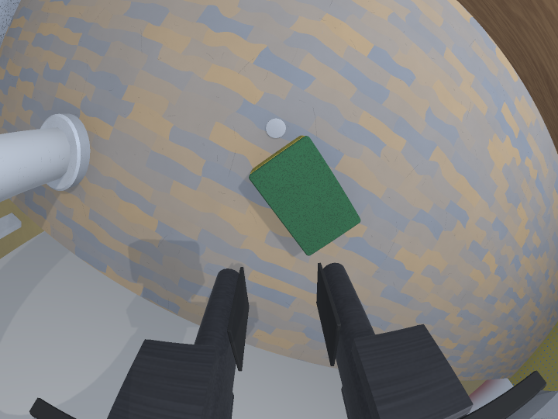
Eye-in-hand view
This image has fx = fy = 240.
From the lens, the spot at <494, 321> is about 341 millimeters away.
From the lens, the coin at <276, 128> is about 214 millimeters away.
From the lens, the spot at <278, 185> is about 196 millimeters away.
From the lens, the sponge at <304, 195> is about 200 millimeters away.
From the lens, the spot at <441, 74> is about 200 millimeters away.
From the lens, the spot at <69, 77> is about 179 millimeters away.
